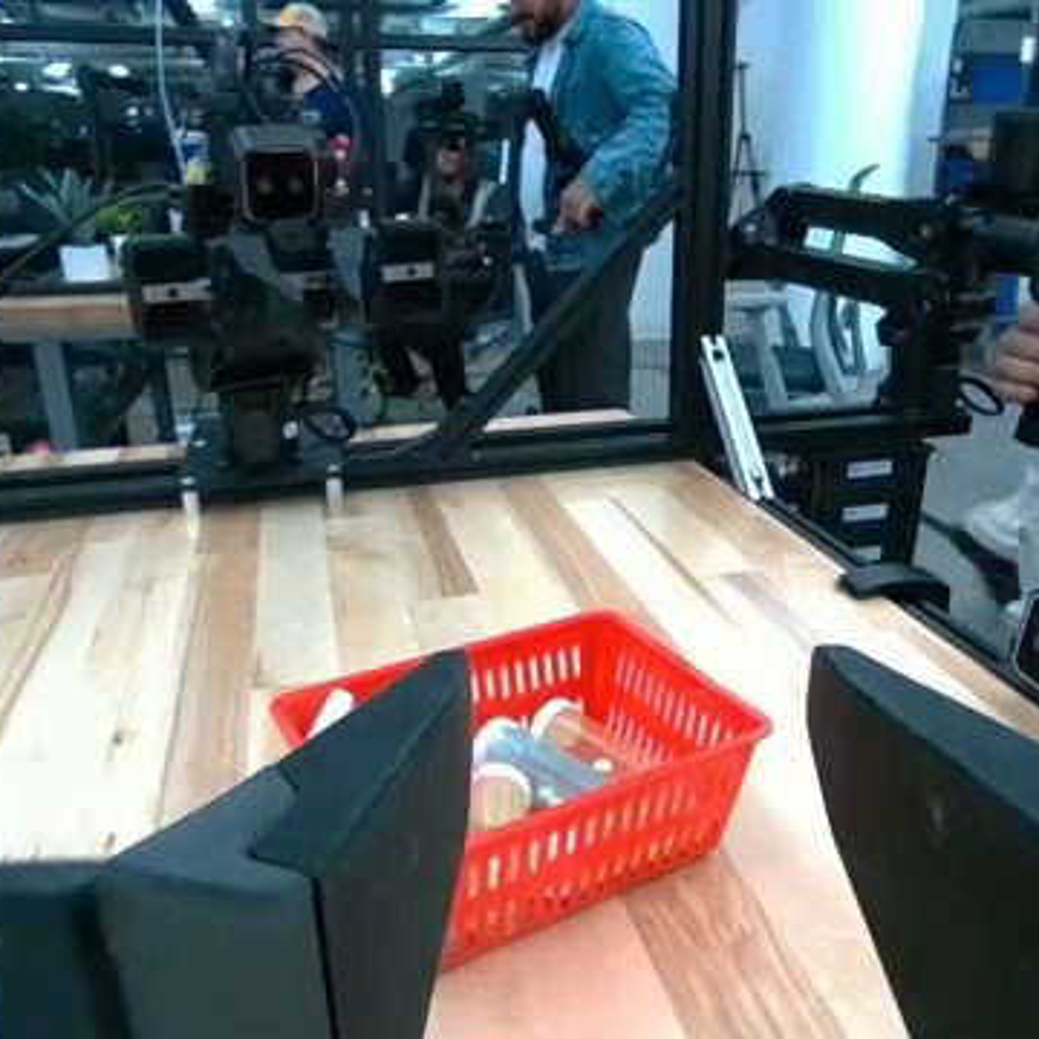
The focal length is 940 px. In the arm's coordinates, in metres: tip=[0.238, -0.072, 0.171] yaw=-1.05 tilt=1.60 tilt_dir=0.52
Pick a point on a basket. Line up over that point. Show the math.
Basket: at (593, 847)
Where the gripper would land: below the image
Offset right in the image ≈ -0.001 m
Offset up in the image ≈ 0.163 m
Image right, in the arm's axes = (cos(yaw), sin(yaw)) = (cos(-1.05), sin(-1.05)) = (0.498, -0.867)
Image up, in the arm's axes = (-sin(yaw), cos(yaw)) = (0.867, 0.498)
Move = offset right · image right + offset up · image up = -0.001 · (0.498, -0.867) + 0.163 · (0.867, 0.498) = (0.141, 0.082) m
New position = tip + move = (0.238, -0.072) + (0.141, 0.082) = (0.379, 0.010) m
Distance to move = √(0.141² + 0.082²) = 0.163 m
Already lined up (within 0.02 m)? 0.163 ≥ 0.02, so no
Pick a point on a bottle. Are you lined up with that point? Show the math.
Bottle: at (567, 725)
Where the gripper would land: below the image
Offset right in the image ≈ -0.011 m
Offset up in the image ≈ 0.253 m
Image right, in the arm's axes = (cos(yaw), sin(yaw)) = (cos(-1.05), sin(-1.05)) = (0.498, -0.867)
Image up, in the arm's axes = (-sin(yaw), cos(yaw)) = (0.867, 0.498)
Move = offset right · image right + offset up · image up = -0.011 · (0.498, -0.867) + 0.253 · (0.867, 0.498) = (0.214, 0.136) m
New position = tip + move = (0.238, -0.072) + (0.214, 0.136) = (0.452, 0.064) m
Distance to move = √(0.214² + 0.136²) = 0.254 m
Lined up (within 0.02 m)? 0.254 ≥ 0.02, so no
